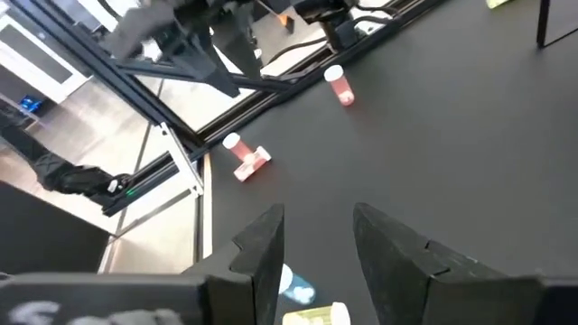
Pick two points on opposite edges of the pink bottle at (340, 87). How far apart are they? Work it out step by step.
Actual span ≈ 6.7 cm
Edges: (330, 66), (349, 104)
Span in pixels = √((349 - 330)² + (104 - 66)²) = 42 px
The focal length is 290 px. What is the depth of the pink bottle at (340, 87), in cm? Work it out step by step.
Distance = focal length · actual span / span in pixels = 290 · 6.7 / 42 = 46.3 cm
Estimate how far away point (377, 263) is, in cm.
8.3
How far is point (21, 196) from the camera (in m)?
1.822
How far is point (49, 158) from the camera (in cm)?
57.3
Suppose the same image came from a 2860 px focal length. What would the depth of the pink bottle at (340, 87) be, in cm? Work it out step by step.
Distance = focal length · actual span / span in pixels = 2860 · 6.7 / 42 = 456.2 cm
